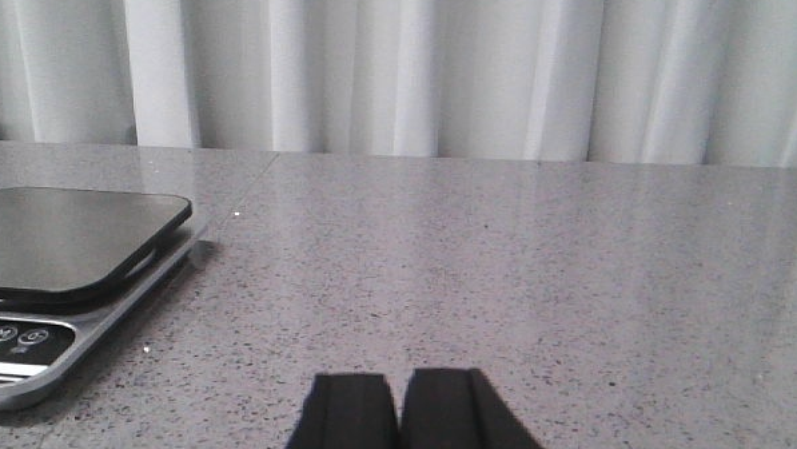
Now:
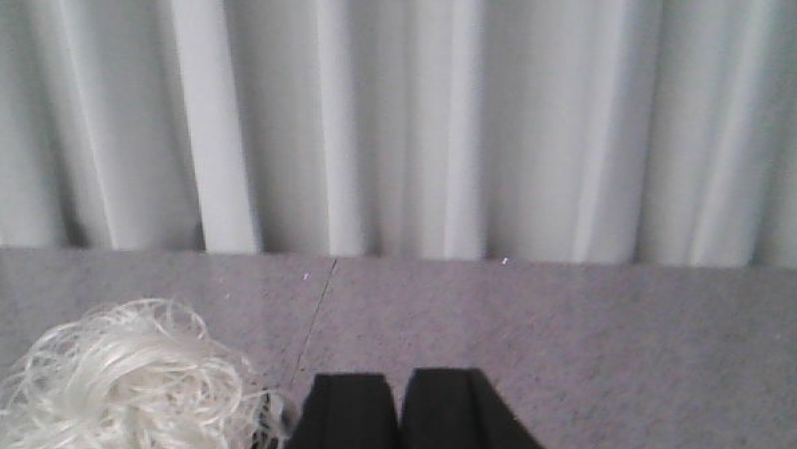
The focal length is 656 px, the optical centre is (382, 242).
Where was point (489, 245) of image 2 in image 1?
[439, 144]
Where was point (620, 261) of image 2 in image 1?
[572, 159]
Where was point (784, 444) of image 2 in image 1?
[744, 270]
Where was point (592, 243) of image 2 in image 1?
[544, 144]
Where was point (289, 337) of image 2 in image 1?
[221, 199]
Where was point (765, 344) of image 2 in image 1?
[720, 212]
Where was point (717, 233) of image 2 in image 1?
[669, 132]
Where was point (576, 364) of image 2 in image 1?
[527, 220]
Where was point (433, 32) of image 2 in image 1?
out of view
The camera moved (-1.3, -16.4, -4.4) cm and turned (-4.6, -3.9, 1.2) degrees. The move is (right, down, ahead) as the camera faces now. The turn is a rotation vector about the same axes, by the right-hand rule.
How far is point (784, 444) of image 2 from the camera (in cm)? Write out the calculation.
In image 1: (744, 270)
Lens distortion: small
Corrected for the turn = (744, 270) rotated by (4.6, 3.9, -1.2) degrees = (805, 209)
Disparity in y = 209 − 444 = -235 px
Pixels from centre = 209 − 242 = -33 px
Depth = (focal length × move down − pixels from centre × move ahead) ÷ disparity = (656 × (-16.4) − (-33) × (-4.4)) ÷ (-235) = (-10758.4 − 145.2) ÷ (-235) = -10903.6 ÷ (-235) = 46.4 cm
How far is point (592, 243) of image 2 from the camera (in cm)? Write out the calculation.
In image 1: (544, 144)
Lens distortion: small
Corrected for the turn = (544, 144) rotated by (4.6, 3.9, -1.2) degrees = (593, 83)
Disparity in y = 83 − 243 = -160 px
Pixels from centre = 83 − 242 = -159 px
Depth = (focal length × move down − pixels from centre × move ahead) ÷ disparity = (656 × (-16.4) − (-159) × (-4.4)) ÷ (-160) = (-10758.4 − 699.6) ÷ (-160) = -11458 ÷ (-160) = 71.6 cm
